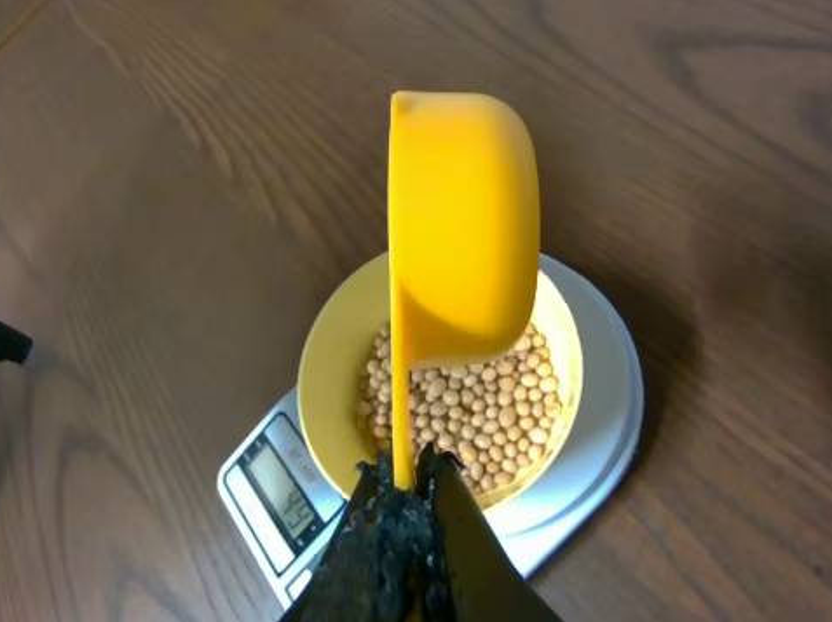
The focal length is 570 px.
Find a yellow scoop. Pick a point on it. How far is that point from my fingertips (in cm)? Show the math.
Where the fingertips would meet: at (391, 514), depth ≈ 9.5 cm
Yellow scoop: at (464, 208), depth ≈ 9.8 cm
Forward = object depth - fingertip depth = 9.8 - 9.5 = 0.3 cm
Right of the fingertips ≈ 1.3 cm
Down from the fingertips ≈ -5.2 cm
Total distance = sqrt(forward^2 + right^2 + down^2) = sqrt(0.3^2 + 1.3^2 + (-5.2)^2) = 5.4 cm
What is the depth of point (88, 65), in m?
0.609
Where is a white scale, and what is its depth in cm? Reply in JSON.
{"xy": [283, 502], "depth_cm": 30.1}
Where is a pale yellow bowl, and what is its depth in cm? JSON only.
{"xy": [353, 316], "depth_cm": 26.6}
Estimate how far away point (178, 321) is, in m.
0.406
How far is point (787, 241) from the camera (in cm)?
27.3
